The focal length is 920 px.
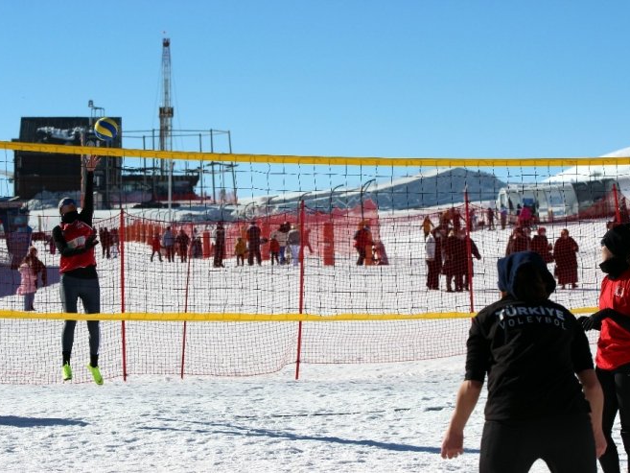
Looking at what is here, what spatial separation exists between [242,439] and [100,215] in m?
71.9

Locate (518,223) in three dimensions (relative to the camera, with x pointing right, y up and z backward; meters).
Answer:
(3.78, 0.25, -17.17)

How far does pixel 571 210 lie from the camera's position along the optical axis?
38465 millimetres

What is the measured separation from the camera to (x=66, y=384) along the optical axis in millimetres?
8861

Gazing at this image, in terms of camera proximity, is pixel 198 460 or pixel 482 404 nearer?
pixel 198 460

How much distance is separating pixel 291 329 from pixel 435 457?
8.49 metres

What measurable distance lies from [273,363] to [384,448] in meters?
5.34

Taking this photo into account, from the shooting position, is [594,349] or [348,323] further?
[348,323]

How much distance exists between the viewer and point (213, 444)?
19.8 feet

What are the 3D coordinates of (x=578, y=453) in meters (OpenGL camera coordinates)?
(0.90, -0.74, -3.14)

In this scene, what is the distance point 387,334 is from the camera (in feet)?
42.3

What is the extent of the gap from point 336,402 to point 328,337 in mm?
5590

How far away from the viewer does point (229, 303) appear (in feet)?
58.0

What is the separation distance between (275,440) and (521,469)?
318 cm

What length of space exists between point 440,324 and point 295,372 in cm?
426

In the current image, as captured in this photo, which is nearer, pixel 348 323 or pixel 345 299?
pixel 348 323

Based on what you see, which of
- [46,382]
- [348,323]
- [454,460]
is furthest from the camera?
[348,323]

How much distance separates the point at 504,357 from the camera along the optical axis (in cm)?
323

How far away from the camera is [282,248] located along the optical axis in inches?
870

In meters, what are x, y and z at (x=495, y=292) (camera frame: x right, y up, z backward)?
(3.30, -1.02, -16.90)

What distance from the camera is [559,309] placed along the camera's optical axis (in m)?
3.26

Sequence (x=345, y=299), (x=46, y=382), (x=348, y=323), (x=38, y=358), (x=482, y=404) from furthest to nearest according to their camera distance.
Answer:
(x=345, y=299), (x=348, y=323), (x=38, y=358), (x=46, y=382), (x=482, y=404)

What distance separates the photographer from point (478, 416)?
264 inches
